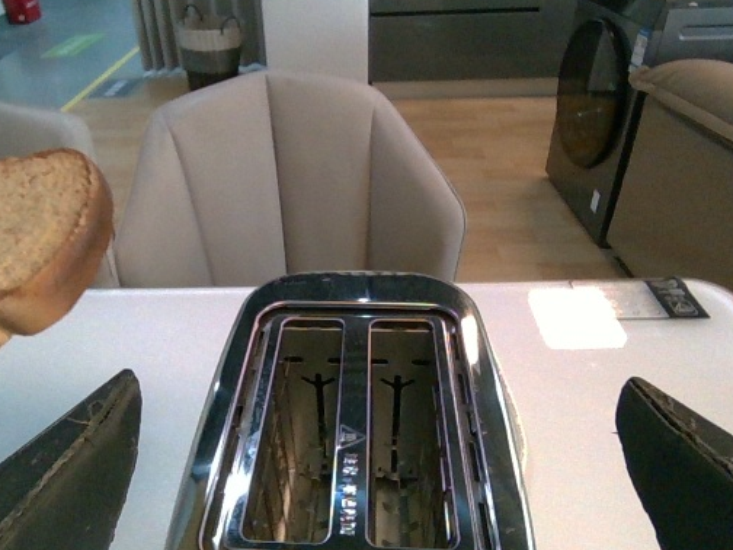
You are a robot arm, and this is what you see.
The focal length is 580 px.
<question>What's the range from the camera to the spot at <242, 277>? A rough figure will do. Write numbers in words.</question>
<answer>eight hundred eighty-three millimetres</answer>
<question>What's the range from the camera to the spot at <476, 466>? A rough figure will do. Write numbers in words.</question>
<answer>two hundred seventy millimetres</answer>
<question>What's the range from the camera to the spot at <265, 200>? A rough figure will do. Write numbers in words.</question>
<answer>eight hundred seventy-four millimetres</answer>
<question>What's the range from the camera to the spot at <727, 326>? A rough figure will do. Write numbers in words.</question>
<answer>six hundred sixty-two millimetres</answer>
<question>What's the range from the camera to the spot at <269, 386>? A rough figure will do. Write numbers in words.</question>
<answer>three hundred eleven millimetres</answer>
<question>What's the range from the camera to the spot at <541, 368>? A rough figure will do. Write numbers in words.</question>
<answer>six hundred three millimetres</answer>
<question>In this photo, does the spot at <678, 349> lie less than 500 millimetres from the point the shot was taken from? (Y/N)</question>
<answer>N</answer>
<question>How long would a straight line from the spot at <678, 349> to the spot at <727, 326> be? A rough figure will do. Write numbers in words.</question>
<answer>eighty-one millimetres</answer>
